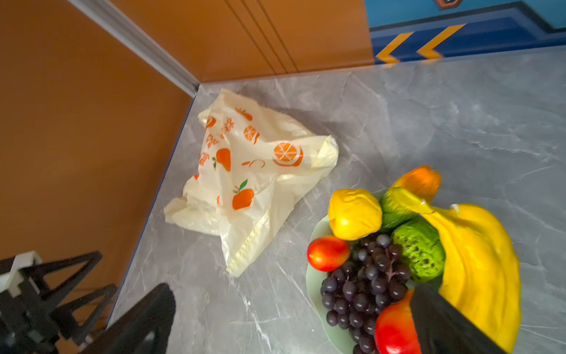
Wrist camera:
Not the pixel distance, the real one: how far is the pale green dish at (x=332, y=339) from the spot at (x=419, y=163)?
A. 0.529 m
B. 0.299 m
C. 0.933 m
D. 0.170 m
B. 0.299 m
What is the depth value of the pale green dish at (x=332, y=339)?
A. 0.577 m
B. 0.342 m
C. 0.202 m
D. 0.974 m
B. 0.342 m
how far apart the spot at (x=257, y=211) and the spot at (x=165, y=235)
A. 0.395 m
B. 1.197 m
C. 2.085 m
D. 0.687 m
A. 0.395 m
